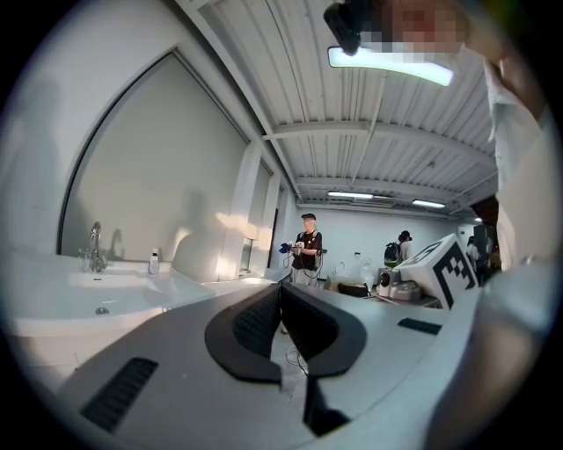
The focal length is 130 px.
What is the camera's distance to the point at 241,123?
1436 millimetres

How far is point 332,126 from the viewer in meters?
1.496

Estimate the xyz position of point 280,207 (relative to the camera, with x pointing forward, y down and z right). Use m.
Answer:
(3.335, -0.355, -0.018)

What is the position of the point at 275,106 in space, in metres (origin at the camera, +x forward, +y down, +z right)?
(1.444, -1.546, -0.068)

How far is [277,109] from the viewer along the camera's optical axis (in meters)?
1.488

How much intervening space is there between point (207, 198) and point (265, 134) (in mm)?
1364

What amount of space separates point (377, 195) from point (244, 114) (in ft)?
11.619

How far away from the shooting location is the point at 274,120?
5.485 ft

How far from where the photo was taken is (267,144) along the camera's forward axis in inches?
78.37

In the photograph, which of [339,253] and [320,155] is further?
[339,253]

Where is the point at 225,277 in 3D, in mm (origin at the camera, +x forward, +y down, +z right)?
(1450, 666, -661)

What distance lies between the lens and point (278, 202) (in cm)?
336.6

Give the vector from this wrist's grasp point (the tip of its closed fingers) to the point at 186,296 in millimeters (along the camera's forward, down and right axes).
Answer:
(347, 271, -413)

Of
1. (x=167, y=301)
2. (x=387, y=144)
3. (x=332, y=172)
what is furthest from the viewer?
(x=332, y=172)

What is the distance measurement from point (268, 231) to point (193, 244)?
147.5 cm

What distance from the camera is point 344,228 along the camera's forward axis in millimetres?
3996

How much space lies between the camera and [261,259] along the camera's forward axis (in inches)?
93.51

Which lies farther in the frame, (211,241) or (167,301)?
(211,241)

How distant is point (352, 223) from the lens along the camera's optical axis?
3.964 meters

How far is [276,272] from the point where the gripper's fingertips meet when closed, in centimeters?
299.3

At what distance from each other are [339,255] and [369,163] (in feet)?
9.018

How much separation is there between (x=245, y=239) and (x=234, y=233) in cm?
69.0

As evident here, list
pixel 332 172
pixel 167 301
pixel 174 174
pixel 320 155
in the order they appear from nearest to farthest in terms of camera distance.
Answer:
pixel 167 301
pixel 174 174
pixel 320 155
pixel 332 172

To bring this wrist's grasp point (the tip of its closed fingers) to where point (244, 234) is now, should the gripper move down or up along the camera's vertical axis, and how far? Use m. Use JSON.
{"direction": "down", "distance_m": 0.106}

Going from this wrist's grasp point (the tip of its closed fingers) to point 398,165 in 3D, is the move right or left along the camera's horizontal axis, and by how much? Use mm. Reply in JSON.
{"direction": "right", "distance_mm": 2348}

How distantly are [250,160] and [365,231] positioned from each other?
394.7 centimetres
